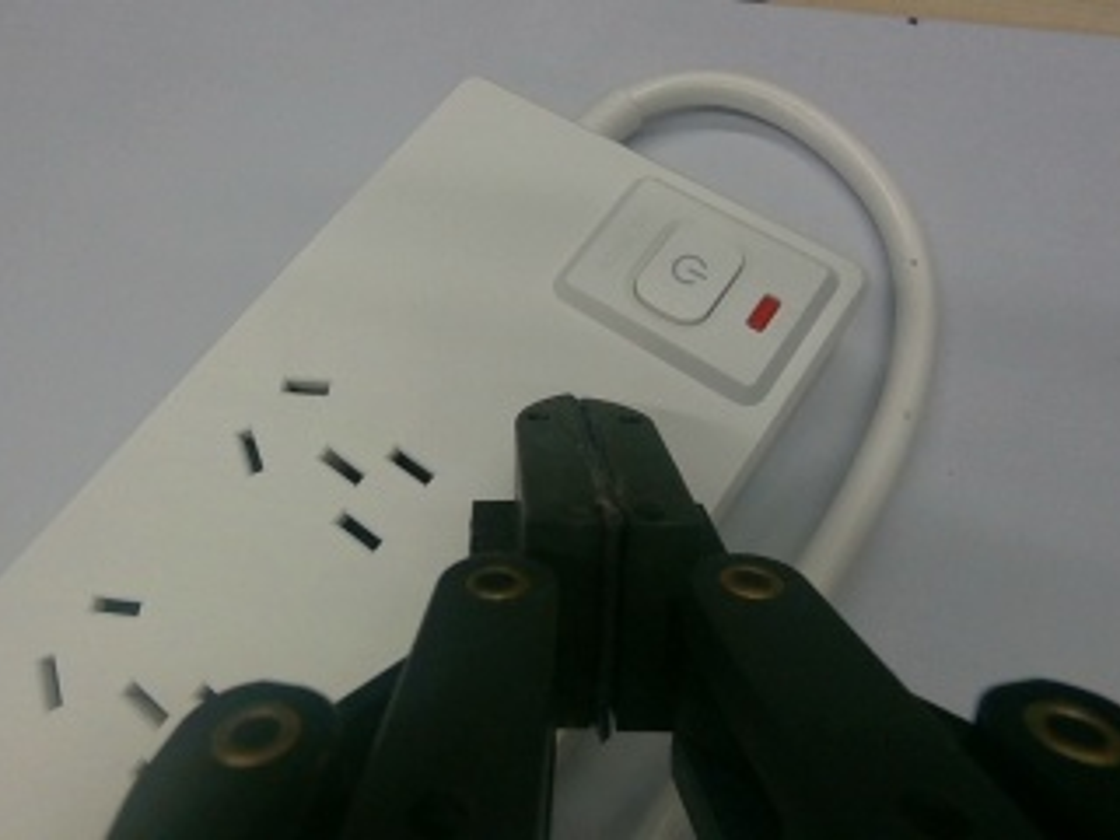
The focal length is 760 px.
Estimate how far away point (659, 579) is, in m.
0.076
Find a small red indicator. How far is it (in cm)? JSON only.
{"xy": [764, 309], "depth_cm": 11.8}
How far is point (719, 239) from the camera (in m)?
0.123
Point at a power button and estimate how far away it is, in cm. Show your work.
Position in the image: (684, 278)
Endpoints: (657, 251), (723, 297)
Size in the image = sqrt((723 - 657)**2 + (297 - 251)**2) = 80 px
True size ~ 1.3 cm
Distance = focal length * true size / size in the image = 760 * 1.3 / 80 = 12.3 cm
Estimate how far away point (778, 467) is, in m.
0.135
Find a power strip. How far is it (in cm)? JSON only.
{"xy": [530, 271], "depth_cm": 12.8}
